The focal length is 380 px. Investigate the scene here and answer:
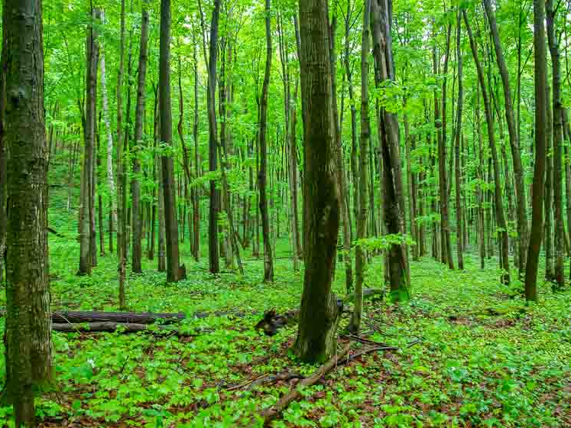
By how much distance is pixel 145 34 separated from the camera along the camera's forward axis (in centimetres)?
892

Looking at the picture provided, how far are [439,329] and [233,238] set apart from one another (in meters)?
7.38

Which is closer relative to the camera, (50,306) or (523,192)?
(50,306)

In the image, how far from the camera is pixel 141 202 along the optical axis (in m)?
17.5

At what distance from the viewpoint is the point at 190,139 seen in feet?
72.6

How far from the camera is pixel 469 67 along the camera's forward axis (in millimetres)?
16441

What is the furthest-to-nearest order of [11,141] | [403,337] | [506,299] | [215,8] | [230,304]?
[215,8], [506,299], [230,304], [403,337], [11,141]

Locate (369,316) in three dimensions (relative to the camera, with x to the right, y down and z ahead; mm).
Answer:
(1570, 1921, 7229)

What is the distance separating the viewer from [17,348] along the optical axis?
294 cm

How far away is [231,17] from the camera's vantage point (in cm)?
1445

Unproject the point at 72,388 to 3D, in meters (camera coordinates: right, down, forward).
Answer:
(-2.10, 1.72, 3.75)

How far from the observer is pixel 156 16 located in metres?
14.5

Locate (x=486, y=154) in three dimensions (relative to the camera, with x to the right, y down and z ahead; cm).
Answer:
(1080, -319, 2091)

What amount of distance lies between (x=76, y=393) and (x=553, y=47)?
12.0 metres

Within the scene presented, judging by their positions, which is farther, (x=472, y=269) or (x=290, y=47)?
(x=472, y=269)

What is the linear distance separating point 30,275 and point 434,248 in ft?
77.4

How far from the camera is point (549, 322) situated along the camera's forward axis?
293 inches

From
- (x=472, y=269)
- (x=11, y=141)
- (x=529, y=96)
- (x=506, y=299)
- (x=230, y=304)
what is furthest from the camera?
(x=529, y=96)

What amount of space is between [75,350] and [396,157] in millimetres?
6805

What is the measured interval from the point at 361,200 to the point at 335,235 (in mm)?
1347

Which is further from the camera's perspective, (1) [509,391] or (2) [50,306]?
(1) [509,391]

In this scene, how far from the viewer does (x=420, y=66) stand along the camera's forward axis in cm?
1355

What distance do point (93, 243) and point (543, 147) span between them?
1322 cm
